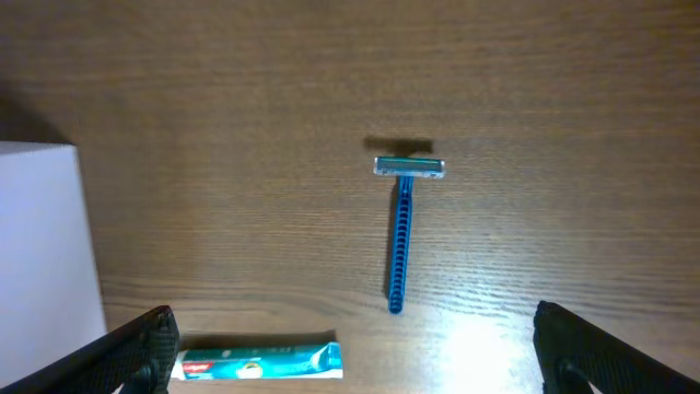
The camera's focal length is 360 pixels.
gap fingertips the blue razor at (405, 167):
14 centimeters
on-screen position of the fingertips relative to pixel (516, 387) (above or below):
above
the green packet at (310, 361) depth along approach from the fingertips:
12 centimeters
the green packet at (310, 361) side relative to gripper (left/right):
left
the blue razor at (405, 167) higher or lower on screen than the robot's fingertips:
higher
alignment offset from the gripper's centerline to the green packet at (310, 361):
left by 3 centimeters, down by 16 centimeters
